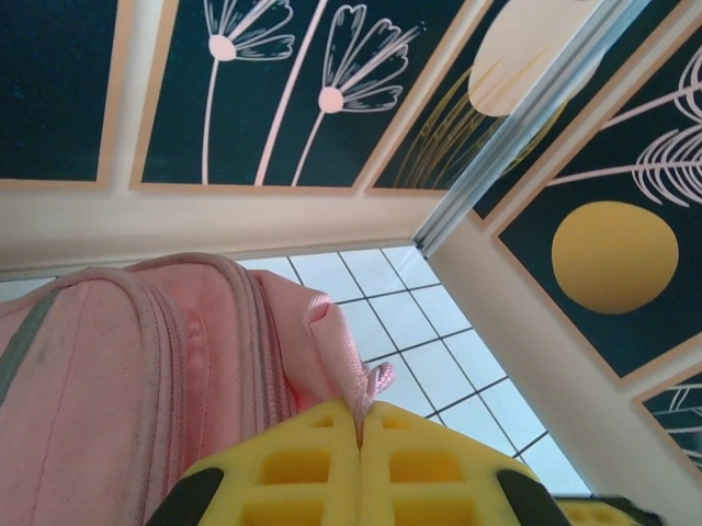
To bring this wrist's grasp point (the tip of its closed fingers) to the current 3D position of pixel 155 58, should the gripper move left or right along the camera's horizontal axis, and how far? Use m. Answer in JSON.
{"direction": "left", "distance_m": 0.171}

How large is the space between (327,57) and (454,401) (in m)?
0.487

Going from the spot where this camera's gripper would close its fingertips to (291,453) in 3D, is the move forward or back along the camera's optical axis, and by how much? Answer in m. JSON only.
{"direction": "back", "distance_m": 0.023}

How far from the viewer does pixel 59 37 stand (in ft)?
1.082

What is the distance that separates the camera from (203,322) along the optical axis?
146 millimetres

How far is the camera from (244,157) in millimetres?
514

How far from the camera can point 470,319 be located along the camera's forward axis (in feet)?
2.604

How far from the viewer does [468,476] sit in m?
0.063

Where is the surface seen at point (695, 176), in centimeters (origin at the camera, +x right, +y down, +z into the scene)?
(47.0, -12.0, 58.2)

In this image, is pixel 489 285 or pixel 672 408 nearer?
pixel 672 408

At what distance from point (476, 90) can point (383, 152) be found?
164mm

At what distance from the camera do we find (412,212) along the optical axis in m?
0.833

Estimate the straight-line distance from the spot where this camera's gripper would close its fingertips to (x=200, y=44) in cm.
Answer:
39.6

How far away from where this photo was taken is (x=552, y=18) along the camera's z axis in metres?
0.592

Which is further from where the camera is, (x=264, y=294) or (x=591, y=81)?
(x=591, y=81)

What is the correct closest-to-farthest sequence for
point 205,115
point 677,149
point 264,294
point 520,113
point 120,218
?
point 264,294 → point 205,115 → point 120,218 → point 677,149 → point 520,113

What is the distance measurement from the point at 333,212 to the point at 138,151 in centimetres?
32.4

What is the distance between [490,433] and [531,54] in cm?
55.7

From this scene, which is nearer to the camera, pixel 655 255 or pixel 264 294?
pixel 264 294

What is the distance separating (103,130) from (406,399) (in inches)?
18.74

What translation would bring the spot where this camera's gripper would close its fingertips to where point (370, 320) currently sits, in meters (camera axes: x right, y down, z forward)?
(0.031, 0.049, 0.567)

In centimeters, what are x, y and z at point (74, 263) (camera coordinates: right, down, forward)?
(-32.0, -0.2, 50.1)

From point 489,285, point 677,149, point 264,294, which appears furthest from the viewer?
point 489,285

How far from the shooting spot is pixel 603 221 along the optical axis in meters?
0.674

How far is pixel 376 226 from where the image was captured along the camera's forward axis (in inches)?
31.52

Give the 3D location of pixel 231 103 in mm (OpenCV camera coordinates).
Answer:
(-122, -169, 449)

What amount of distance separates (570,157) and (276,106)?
49.2 cm
